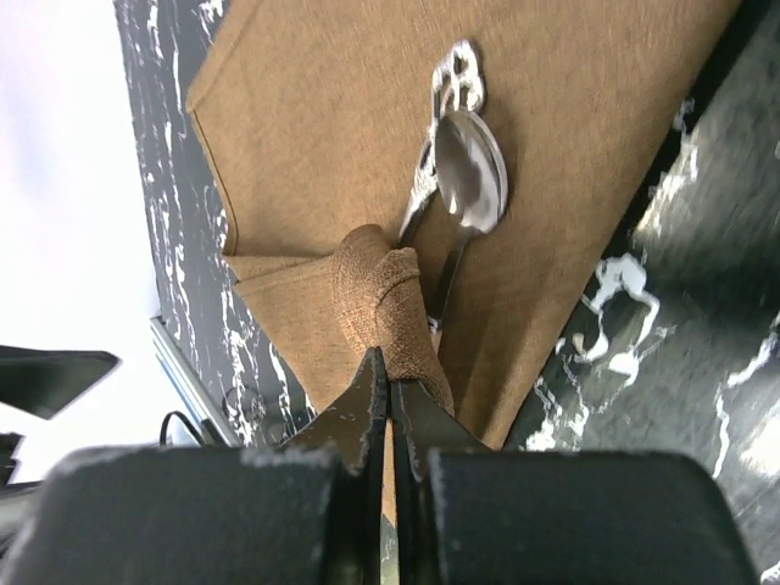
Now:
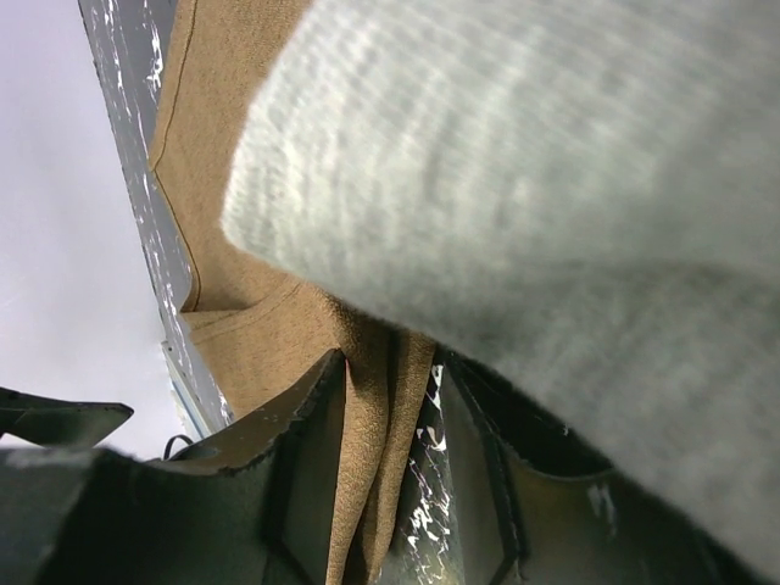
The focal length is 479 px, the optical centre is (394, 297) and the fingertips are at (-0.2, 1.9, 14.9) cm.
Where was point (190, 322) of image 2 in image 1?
[242, 267]
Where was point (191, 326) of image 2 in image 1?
[243, 272]
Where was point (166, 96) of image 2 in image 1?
[232, 20]
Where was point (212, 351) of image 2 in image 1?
[268, 303]
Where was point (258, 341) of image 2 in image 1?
[329, 294]
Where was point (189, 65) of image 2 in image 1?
out of view
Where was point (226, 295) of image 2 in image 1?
[277, 241]
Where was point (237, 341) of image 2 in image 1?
[299, 294]
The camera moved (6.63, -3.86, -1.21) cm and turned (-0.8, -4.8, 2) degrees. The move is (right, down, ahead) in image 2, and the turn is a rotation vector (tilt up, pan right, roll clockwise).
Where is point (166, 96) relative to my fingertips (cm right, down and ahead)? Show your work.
In image 1: (232, 20)
Lens distortion: small
Corrected for the turn = (232, 20) rotated by (0.8, 4.8, -2) degrees = (265, 23)
Disparity in x = 265 - 166 = 99 px
Pixels from centre = 265 - 394 = -129 px
Depth = (focal length × move right - pixels from centre × move ahead) / disparity = (479 × 6.63 - (-129) × (-1.21)) / 99 = (3175.77 - 156.09) / 99 = 3019.68 / 99 = 30.5 cm
Right of the camera ≈ -14.7 cm
Down from the camera ≈ -13.0 cm
Offset = (right, down, depth) - fingertips = (-14.7, -13.0, 30.5) - (-0.2, 1.9, 14.9) = (-14.5, -14.9, 15.6) cm
Between the fingers? no
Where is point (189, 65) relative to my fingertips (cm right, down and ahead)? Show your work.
In image 1: out of view, so can't triangulate
Depth ≈ 25.2 cm
Right of the camera ≈ -11.0 cm
Down from the camera ≈ -12.4 cm
Offset = (right, down, depth) - fingertips = (-11.0, -12.4, 25.2) - (-0.2, 1.9, 14.9) = (-10.8, -14.3, 10.3) cm
Between the fingers? no
